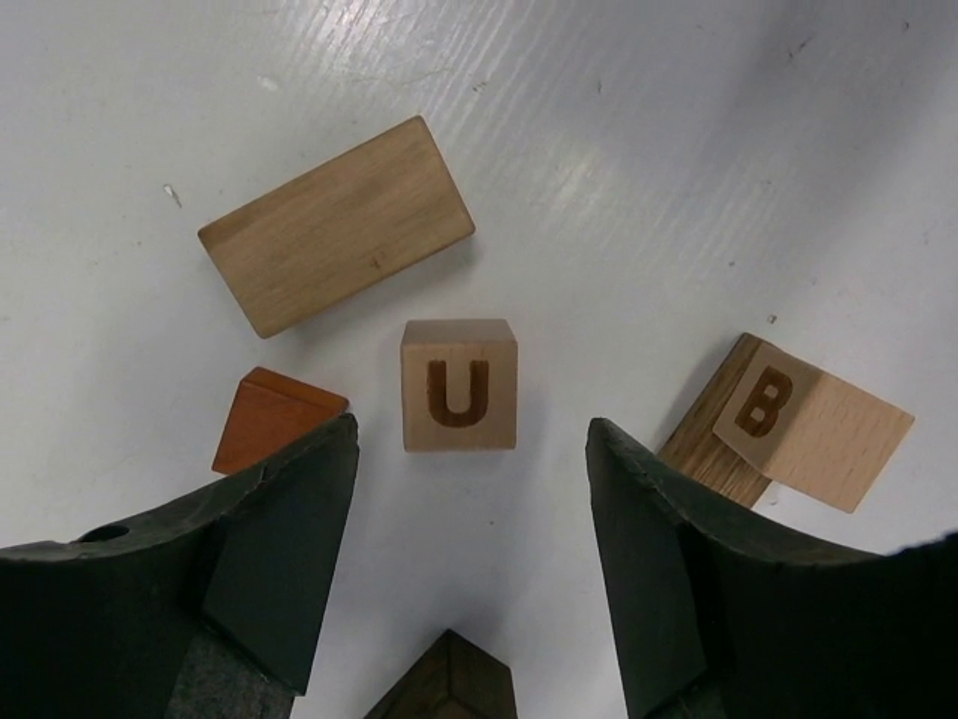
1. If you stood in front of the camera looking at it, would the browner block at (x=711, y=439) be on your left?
yes
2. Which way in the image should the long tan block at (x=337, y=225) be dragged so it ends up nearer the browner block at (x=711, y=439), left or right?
right
